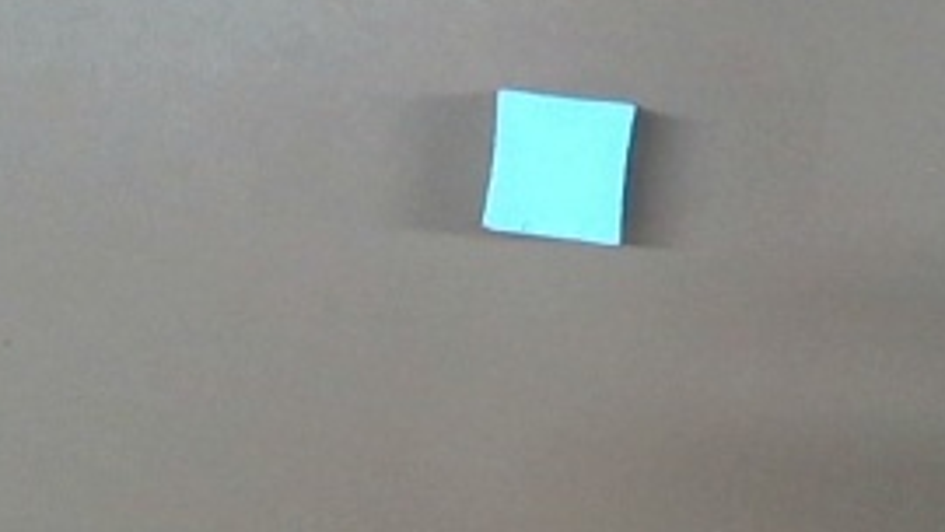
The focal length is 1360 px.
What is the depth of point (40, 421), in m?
0.654
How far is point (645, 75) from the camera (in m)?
0.631
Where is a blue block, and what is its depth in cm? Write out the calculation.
Position in the image: (561, 145)
Edges: (551, 235), (567, 99)
Span in the image = sqrt((567 - 551)^2 + (235 - 99)^2) = 137 px
True span: about 5.8 cm
Distance from the camera = focal length * true span / span in the image = 1360 * 5.8 / 137 = 57.6 cm
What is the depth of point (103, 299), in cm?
64.8
